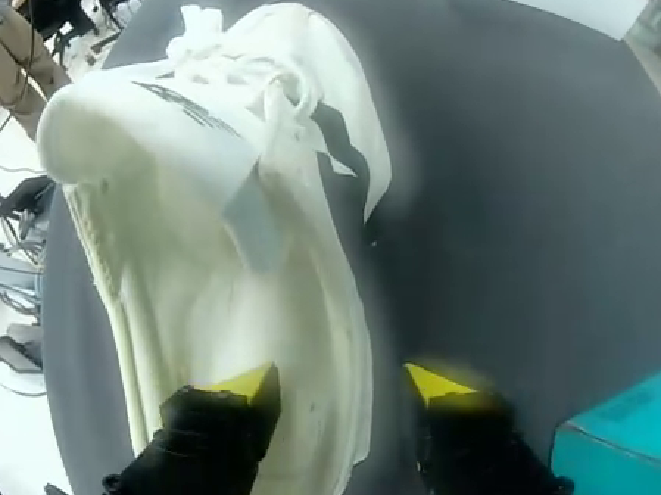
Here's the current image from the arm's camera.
Which one is closer up, the point at (417, 18) or the point at (482, 388)?
[A] the point at (417, 18)
[B] the point at (482, 388)
B
How much distance separates the camera from the point at (401, 461)?
[A] 6.7 cm
[B] 14.0 cm
B
How far does the camera sit from the point at (560, 420)?
[A] 13.3 cm
[B] 4.0 cm
[C] 8.9 cm
[D] 5.9 cm
A
How much distance lies between the point at (502, 11) and the point at (568, 467), point to point?
[A] 117.7 cm
[B] 39.8 cm
[C] 202.5 cm
[D] 68.4 cm
B
Depth of the point at (568, 467) from the viewer?
[A] 22.0 cm
[B] 15.4 cm
[C] 10.7 cm
[D] 31.4 cm
C
